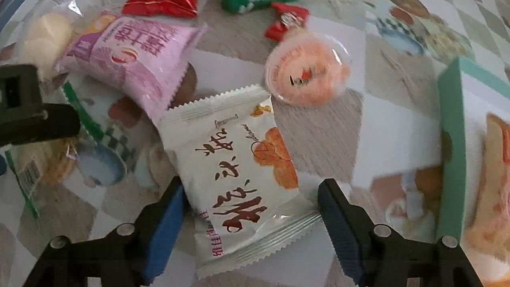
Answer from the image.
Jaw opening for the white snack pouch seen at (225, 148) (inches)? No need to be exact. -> ~2 in
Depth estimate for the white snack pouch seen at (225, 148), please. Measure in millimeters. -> ~114 mm
